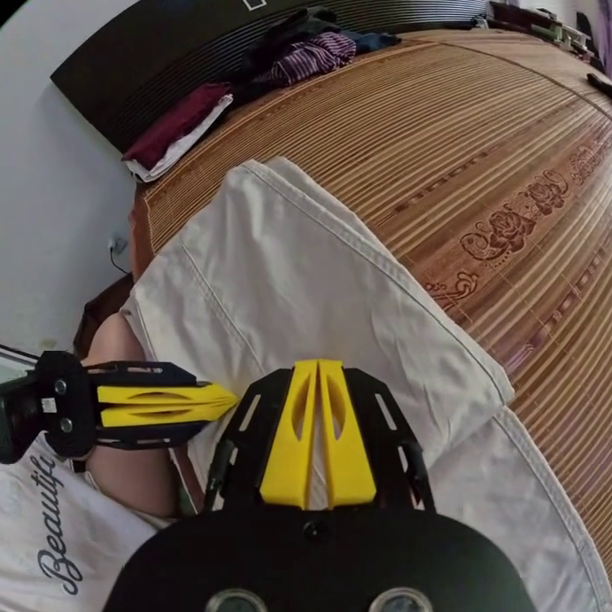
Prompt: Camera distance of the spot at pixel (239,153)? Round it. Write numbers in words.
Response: nineteen inches

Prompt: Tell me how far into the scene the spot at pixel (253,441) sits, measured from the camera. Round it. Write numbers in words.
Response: three inches

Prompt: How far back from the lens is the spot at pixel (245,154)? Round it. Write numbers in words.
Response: eighteen inches

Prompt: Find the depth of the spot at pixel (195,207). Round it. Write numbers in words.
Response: seventeen inches

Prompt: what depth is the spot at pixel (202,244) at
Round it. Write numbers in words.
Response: thirteen inches

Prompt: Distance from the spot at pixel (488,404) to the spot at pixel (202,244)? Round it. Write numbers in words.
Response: fifteen inches

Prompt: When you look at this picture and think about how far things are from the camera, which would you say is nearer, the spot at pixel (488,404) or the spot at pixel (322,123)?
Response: the spot at pixel (488,404)

